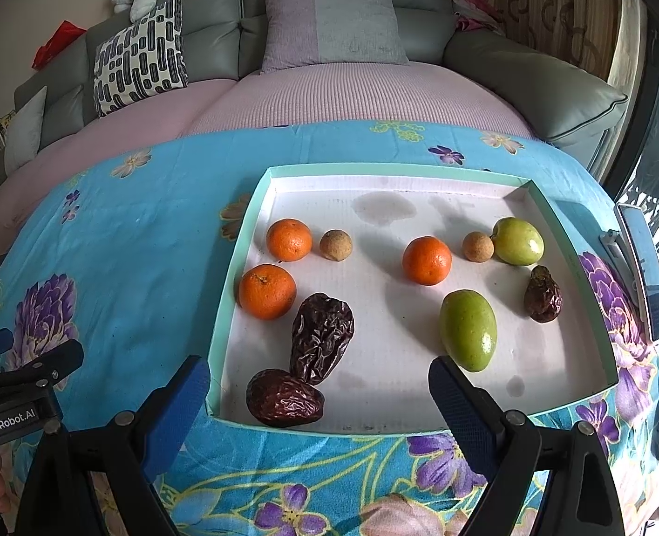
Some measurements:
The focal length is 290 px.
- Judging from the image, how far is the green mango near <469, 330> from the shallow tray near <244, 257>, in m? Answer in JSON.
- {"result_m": 0.166}
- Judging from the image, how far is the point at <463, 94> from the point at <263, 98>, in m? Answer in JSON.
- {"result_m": 0.411}
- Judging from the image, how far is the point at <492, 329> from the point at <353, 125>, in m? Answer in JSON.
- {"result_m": 0.341}
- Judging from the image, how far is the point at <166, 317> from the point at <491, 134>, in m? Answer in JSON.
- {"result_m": 0.501}
